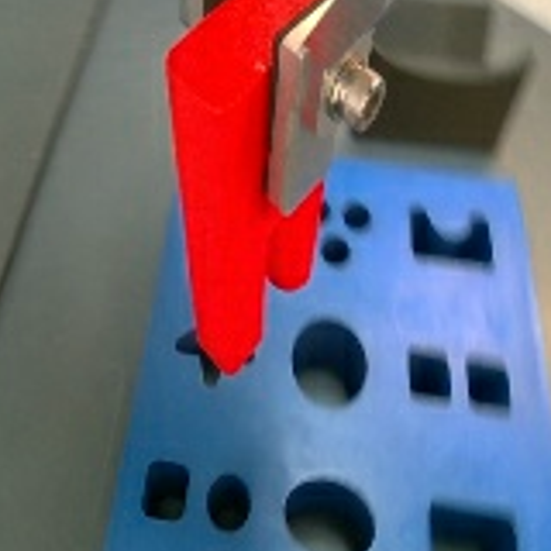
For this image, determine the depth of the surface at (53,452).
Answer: Approximately 33.2cm.
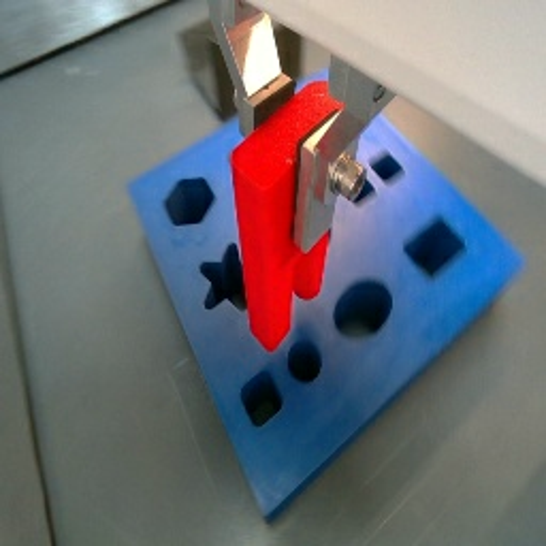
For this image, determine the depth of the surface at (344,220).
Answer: Approximately 26.6cm.
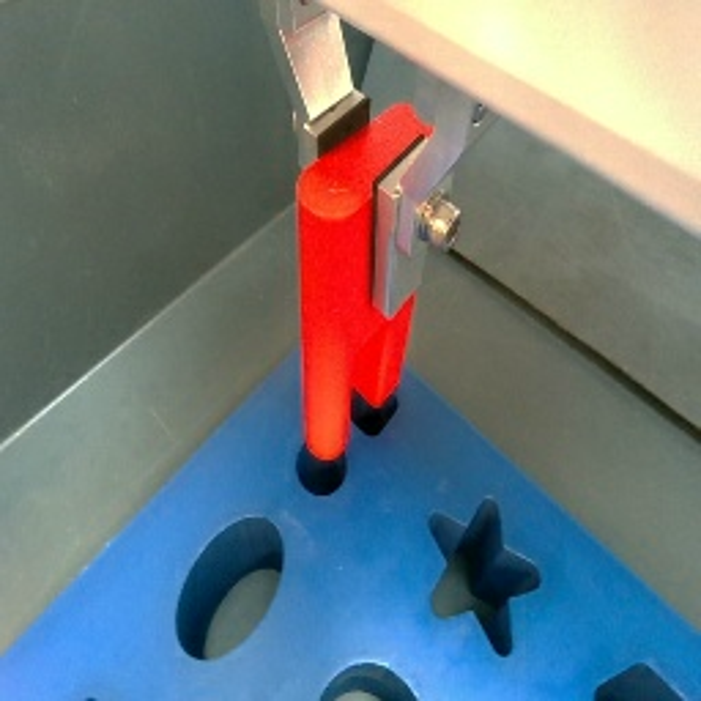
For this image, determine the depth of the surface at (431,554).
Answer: Approximately 17.3cm.
